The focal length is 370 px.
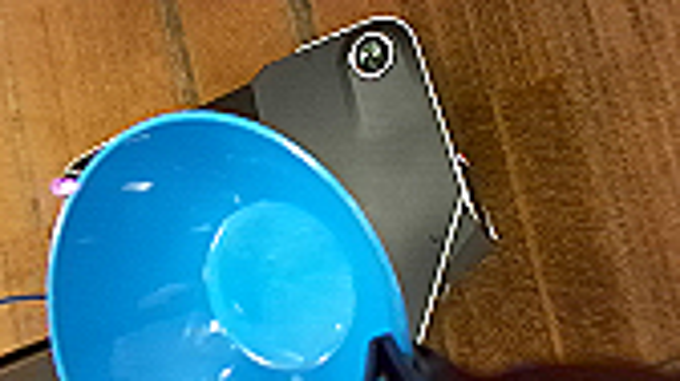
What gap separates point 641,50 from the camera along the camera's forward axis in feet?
1.927

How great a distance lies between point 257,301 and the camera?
188mm

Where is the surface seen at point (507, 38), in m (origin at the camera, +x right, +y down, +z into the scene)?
(0.297, -0.268, 0.643)

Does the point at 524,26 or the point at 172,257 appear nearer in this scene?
the point at 172,257

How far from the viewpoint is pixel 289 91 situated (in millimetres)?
507

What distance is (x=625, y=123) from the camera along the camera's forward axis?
59.5 cm

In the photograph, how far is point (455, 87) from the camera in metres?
0.672

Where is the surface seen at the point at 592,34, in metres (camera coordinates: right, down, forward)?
(0.422, -0.260, 0.607)

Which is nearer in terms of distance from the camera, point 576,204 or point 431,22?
point 576,204

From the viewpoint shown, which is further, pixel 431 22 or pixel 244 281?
pixel 431 22

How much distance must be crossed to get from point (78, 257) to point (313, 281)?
0.341 ft

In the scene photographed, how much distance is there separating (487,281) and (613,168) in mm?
279

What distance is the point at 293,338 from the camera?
183 mm

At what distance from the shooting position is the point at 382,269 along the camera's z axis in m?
0.132

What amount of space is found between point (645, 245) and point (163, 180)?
2.348 ft

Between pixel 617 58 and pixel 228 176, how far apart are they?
69.2cm

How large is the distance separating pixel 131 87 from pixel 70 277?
94.3cm

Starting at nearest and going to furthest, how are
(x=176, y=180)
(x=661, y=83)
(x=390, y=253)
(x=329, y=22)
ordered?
(x=176, y=180) → (x=390, y=253) → (x=661, y=83) → (x=329, y=22)

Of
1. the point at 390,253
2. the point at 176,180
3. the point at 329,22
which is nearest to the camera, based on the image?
the point at 176,180

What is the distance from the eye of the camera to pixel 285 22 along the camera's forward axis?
0.807 m

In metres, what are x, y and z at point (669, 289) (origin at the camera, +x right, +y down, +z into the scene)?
(0.523, 0.158, 0.577)

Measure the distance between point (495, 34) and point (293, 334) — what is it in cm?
65.6

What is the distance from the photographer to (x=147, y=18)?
3.039 ft
